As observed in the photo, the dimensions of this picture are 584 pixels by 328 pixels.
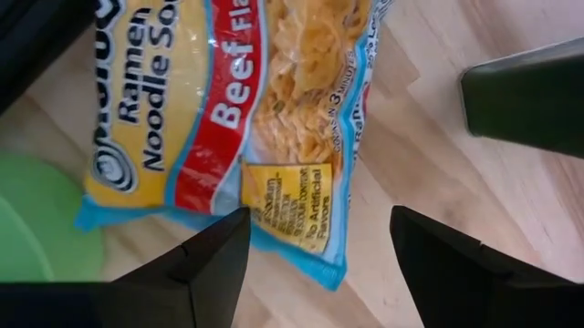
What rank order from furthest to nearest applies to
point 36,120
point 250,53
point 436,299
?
1. point 36,120
2. point 250,53
3. point 436,299

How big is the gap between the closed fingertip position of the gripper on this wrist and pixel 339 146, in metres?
0.03

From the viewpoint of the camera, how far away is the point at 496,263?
0.208 ft

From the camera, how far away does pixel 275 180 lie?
109 millimetres

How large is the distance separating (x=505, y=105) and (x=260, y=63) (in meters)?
0.09

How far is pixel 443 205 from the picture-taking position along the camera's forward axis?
14.9 centimetres

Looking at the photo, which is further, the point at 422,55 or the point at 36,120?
the point at 36,120

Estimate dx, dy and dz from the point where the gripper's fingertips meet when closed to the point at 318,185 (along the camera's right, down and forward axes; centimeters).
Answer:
(-0.1, -1.2, 0.2)

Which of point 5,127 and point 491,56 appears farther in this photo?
point 5,127

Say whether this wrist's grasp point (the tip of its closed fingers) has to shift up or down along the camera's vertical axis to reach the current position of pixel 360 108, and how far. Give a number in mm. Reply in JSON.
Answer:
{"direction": "up", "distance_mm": 41}

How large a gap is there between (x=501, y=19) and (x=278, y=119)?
0.11m

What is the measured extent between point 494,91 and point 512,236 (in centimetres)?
8.2

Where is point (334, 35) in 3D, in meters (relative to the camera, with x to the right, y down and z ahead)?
(0.014, -0.046, 0.102)

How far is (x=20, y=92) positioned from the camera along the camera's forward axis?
15.5cm

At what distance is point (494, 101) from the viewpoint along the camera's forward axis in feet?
0.37

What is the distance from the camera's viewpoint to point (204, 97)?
0.333 ft

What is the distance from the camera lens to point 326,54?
0.336 feet

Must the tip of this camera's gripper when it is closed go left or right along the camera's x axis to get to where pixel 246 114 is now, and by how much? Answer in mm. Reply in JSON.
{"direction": "left", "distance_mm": 27}

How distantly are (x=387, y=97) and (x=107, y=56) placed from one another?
114mm

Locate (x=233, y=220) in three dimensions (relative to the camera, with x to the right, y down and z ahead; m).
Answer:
(-0.019, 0.017, 0.092)

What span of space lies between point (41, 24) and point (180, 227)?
11.7 cm

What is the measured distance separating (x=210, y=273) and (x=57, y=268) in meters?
0.11

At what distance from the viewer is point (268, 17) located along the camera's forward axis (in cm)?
9.6

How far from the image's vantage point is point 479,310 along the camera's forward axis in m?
0.06

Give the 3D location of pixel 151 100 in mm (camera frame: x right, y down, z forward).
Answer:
(-49, -23, 102)

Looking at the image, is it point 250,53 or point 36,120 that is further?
point 36,120

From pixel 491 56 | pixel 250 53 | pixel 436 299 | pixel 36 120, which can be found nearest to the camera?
pixel 436 299
